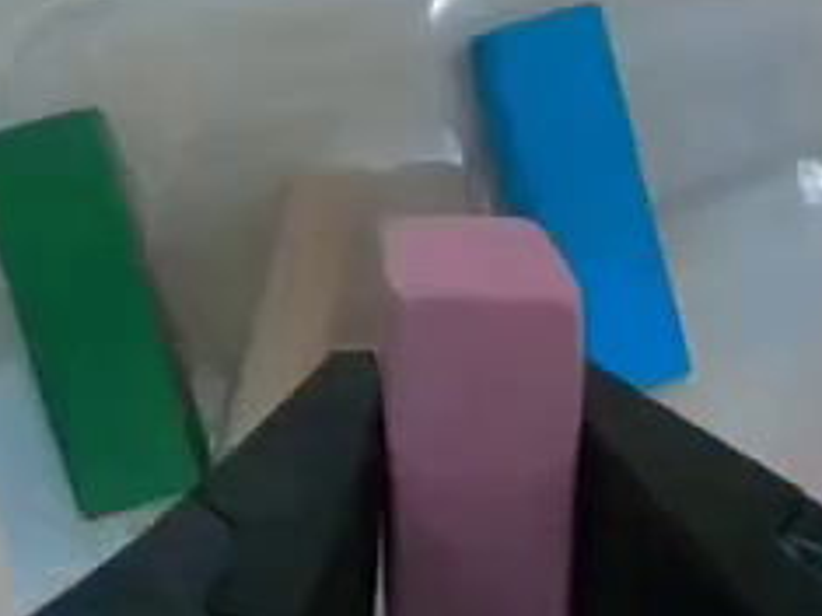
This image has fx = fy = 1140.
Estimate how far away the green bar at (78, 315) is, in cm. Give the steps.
Real span ≈ 2.5 cm
Opposite edges: (21, 333), (152, 294)
Span in the image = √((152 − 21)² + (333 − 294)²) = 137 px
Distance from the camera = focal length × real span / span in the image = 1140 × 2.5 / 137 = 20.8 cm
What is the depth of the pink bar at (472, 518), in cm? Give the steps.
Real span ≈ 1.4 cm
Opposite edges: (390, 518), (568, 518)
Span in the image = 568 − 390 = 178 px
Distance from the camera = focal length × real span / span in the image = 1140 × 1.4 / 178 = 9.0 cm
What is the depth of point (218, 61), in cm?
22.8
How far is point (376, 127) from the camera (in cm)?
23.2
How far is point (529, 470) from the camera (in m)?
0.086
